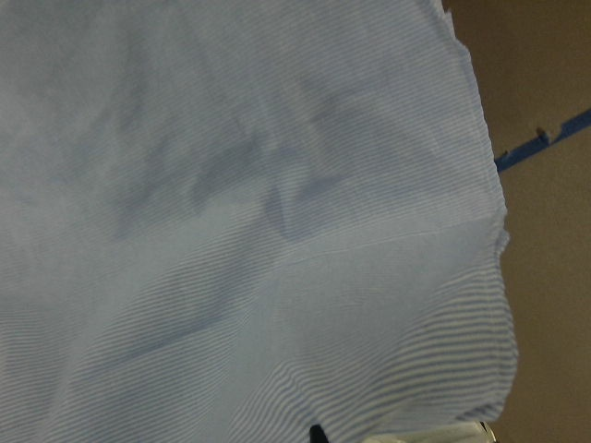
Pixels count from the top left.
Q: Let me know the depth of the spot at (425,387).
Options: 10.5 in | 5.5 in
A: 5.5 in
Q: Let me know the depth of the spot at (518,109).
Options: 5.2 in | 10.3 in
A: 10.3 in
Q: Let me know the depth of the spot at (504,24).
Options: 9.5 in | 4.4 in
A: 9.5 in
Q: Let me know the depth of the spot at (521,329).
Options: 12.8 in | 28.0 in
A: 12.8 in
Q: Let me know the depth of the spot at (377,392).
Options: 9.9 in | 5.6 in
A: 5.6 in
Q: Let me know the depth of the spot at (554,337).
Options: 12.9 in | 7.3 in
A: 12.9 in
